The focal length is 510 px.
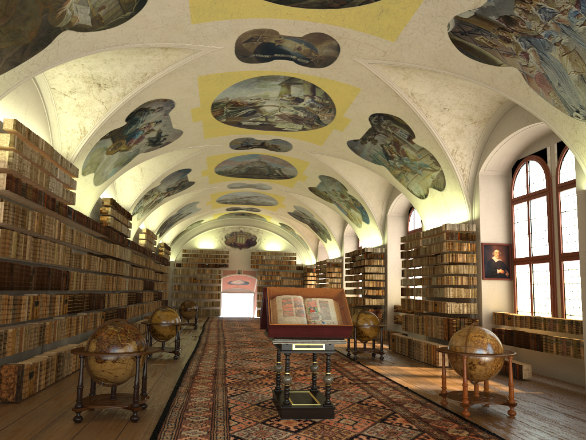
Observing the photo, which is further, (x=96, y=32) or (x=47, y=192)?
(x=47, y=192)

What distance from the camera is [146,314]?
28975 mm

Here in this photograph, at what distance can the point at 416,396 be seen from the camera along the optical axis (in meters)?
9.42

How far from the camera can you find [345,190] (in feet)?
72.7

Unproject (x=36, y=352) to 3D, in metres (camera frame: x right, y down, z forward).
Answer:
(-6.08, 2.89, 12.04)

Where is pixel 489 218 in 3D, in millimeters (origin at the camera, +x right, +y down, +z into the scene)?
(5404, -318, 13947)

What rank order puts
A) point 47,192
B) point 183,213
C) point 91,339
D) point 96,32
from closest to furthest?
point 91,339, point 96,32, point 47,192, point 183,213

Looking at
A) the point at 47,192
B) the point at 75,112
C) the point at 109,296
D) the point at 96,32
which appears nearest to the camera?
the point at 96,32

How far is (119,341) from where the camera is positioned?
7412mm

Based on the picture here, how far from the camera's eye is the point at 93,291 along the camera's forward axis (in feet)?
56.4

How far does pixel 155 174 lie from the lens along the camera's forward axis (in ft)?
65.5

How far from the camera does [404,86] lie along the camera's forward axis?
1251 cm

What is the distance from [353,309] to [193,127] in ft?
37.1

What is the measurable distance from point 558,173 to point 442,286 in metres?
5.22

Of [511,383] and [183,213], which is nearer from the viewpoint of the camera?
[511,383]

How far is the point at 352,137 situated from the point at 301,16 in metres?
6.70

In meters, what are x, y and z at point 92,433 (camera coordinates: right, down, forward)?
(-2.63, 2.68, 6.67)

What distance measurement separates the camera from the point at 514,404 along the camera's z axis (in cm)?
805

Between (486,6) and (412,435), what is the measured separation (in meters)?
7.10

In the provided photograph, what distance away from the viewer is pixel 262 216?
3717cm

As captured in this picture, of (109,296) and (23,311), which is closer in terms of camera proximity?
(23,311)

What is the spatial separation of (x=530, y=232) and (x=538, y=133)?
248 centimetres

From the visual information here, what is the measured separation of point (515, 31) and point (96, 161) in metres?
10.9
